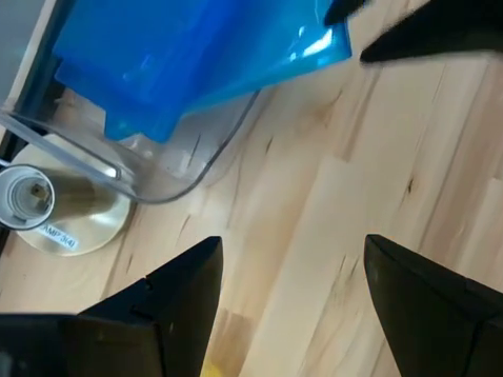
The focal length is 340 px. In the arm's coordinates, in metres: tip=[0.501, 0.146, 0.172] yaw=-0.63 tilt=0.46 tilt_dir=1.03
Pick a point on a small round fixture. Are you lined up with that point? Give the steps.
Small round fixture: pixel (36, 200)
Going straight down, the gripper lands at: (287, 238)
Gap right in the picture ≈ -0.160 m
Gap up in the picture ≈ 0.026 m
Picture right, in the arm's axes = (cos(yaw), sin(yaw)) = (cos(-0.63), sin(-0.63)) = (0.808, -0.589)
Picture up, in the arm's axes = (-sin(yaw), cos(yaw)) = (0.589, 0.808)
Move = gap right × picture right + gap up × picture up = -0.160 × (0.808, -0.589) + 0.026 × (0.589, 0.808) = (-0.114, 0.115) m
Goal = tip + move = (0.501, 0.146) + (-0.114, 0.115) = (0.387, 0.261) m
Length of the move = √((-0.114)² + 0.115²) = 0.162 m
Lined up (within 0.02 m)? 0.162 ≥ 0.02, so no
